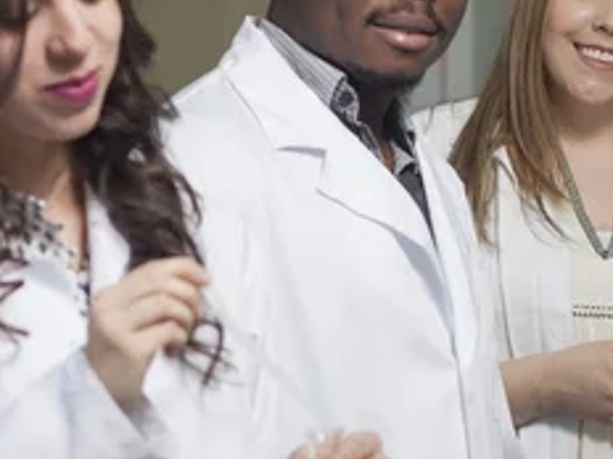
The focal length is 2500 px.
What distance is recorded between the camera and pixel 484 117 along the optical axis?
321 centimetres

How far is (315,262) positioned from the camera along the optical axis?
2.48m

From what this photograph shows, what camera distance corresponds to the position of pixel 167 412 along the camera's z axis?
77.1 inches

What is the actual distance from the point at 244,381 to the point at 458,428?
49 cm

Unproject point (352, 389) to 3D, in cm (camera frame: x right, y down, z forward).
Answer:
(5, 16, 245)

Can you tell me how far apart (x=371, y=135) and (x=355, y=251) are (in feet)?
0.62

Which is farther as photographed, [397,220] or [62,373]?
[397,220]

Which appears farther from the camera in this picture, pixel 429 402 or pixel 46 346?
pixel 429 402

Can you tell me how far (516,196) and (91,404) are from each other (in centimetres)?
144

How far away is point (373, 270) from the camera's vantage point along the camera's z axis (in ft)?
8.25

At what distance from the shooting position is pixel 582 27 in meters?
3.13

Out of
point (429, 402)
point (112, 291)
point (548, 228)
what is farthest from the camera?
point (548, 228)

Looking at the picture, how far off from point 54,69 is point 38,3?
2.1 inches

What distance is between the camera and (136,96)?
2.04 meters

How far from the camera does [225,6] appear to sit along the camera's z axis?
5.88 metres

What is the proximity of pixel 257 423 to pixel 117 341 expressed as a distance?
415 mm

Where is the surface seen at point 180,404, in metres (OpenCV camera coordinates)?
(-0.10, 0.14, 1.97)

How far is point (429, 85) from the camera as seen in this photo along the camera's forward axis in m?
4.26

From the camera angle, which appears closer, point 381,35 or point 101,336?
point 101,336

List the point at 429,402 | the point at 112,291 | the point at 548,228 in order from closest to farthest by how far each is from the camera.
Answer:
the point at 112,291 → the point at 429,402 → the point at 548,228

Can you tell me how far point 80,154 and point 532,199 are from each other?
3.91 feet

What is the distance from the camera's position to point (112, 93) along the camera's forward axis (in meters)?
2.03

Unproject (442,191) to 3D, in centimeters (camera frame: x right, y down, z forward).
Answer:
(15, -4, 272)
